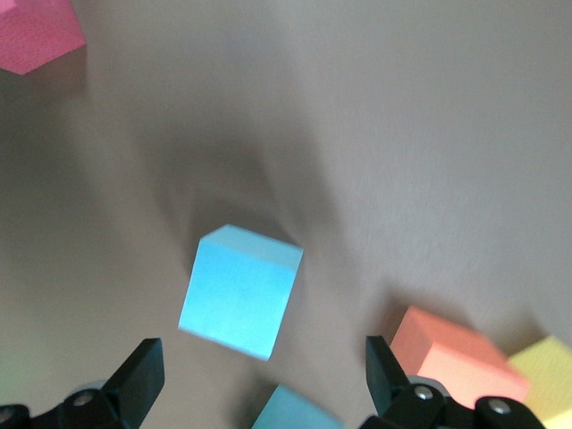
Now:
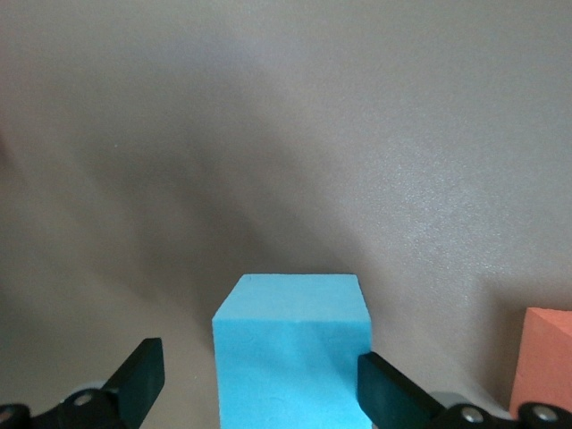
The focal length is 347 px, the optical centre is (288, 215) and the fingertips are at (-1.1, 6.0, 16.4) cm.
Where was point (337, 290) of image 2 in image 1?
[285, 252]
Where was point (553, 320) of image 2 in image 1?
[423, 319]
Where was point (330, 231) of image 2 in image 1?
[292, 214]
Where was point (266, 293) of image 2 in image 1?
[238, 240]
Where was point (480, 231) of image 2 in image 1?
[393, 246]
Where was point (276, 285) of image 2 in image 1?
[246, 237]
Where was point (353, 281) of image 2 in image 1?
[296, 251]
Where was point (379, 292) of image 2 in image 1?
[313, 265]
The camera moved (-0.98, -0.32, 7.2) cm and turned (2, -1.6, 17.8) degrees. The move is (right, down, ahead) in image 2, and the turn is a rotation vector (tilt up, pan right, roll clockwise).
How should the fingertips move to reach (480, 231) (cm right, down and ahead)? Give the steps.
Match in image 1: (393, 246)
Lens distortion: small
With the camera's turn undone = (393, 246) rotated by (-2, 1.6, -17.8) degrees = (410, 223)
Parallax in x = 410 - 480 = -70 px
Pixels from centre = 410 - 288 = 122 px
Depth = (focal length · move right - pixels from centre · move ahead) / parallax = (347 · (-0.98) - 122 · 7.2) / (-70) = (-340.06 - 878.4) / (-70) = -1218.46 / (-70) = 17.4 cm
Right of the camera = (x - centre x) · depth / focal length = (480 - 288) · 17.4 / 347 = 9.6 cm
Down from the camera = (y - centre y) · depth / focal length = (231 - 215) · 17.4 / 347 = 0.8 cm
From the fingertips = (right, down, depth) - fingertips = (9.6, 0.8, 17.4) - (-1.1, 6.0, 16.4) = (10.7, -5.2, 1.0) cm
Is that point where the fingertips would close? no
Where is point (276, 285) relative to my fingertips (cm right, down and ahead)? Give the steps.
Match in image 1: (246, 237)
Lens distortion: small
With the camera's turn undone = (246, 237) rotated by (-2, 1.6, -17.8) degrees = (266, 259)
Parallax in y = 259 - 285 = -26 px
Pixels from centre = 259 - 215 = 44 px
Depth = (focal length · move down - pixels from centre · move ahead) / parallax = (347 · (-0.32) - 44 · 7.2) / (-26) = (-111.04 - 316.8) / (-26) = -427.84 / (-26) = 16.5 cm
Right of the camera = (x - centre x) · depth / focal length = (276 - 288) · 16.5 / 347 = -0.6 cm
Down from the camera = (y - centre y) · depth / focal length = (285 - 215) · 16.5 / 347 = 3.3 cm
From the fingertips = (right, down, depth) - fingertips = (-0.6, 3.3, 16.5) - (-1.1, 6.0, 16.4) = (0.5, -2.7, 0.1) cm
Is that point where the fingertips would close? no
